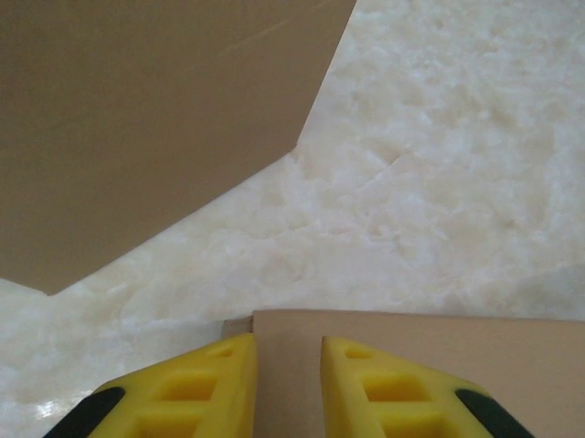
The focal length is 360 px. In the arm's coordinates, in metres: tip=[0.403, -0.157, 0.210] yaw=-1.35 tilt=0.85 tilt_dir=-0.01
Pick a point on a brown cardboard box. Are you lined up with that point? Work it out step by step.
Brown cardboard box: at (143, 107)
Spot straight below the gripper: (223, 356)
Error right in the picture ≈ -0.053 m
Error up in the picture ≈ 0.096 m
Picture right, in the arm's axes = (cos(yaw), sin(yaw)) = (cos(-1.35), sin(-1.35)) = (0.219, -0.976)
Picture up, in the arm's axes = (-sin(yaw), cos(yaw)) = (0.976, 0.219)
Move = error right × picture right + error up × picture up = -0.053 × (0.219, -0.976) + 0.096 × (0.976, 0.219) = (0.082, 0.073) m
New position = tip + move = (0.403, -0.157) + (0.082, 0.073) = (0.485, -0.084) m
Distance to move = √(0.082² + 0.073²) = 0.110 m
Lined up (within 0.02 m)? 0.110 ≥ 0.02, so no
